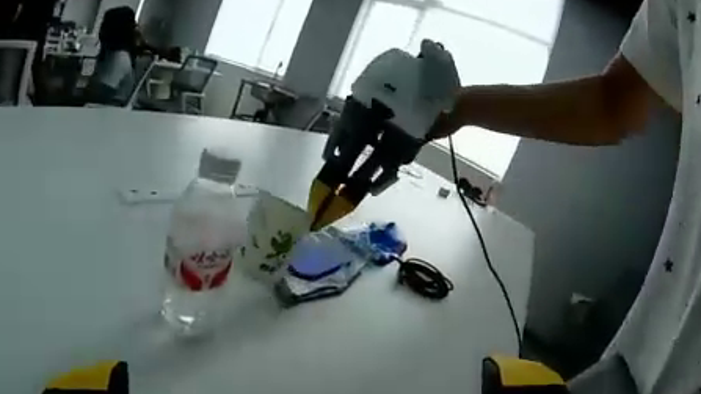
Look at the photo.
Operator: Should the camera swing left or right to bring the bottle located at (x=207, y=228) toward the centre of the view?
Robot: Left
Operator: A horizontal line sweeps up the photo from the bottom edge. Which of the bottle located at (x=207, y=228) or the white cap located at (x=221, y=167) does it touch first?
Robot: The bottle
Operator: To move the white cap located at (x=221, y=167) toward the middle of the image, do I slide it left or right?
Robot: Right
